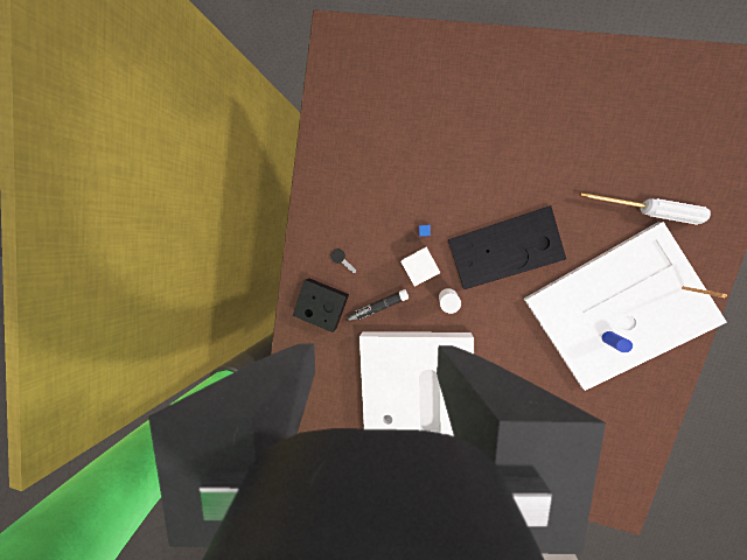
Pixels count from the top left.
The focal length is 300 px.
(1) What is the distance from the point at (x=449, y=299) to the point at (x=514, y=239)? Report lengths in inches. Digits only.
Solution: 5.1
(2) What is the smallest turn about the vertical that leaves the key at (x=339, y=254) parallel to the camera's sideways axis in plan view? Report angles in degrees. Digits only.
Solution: 33
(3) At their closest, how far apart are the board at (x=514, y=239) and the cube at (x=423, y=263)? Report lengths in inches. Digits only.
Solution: 1.1
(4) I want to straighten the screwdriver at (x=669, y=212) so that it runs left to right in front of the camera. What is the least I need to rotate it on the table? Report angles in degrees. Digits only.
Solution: 12
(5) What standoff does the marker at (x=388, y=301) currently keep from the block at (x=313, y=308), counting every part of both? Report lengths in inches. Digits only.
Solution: 0.4
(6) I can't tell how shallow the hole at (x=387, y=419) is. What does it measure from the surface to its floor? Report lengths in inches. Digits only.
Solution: 0.7
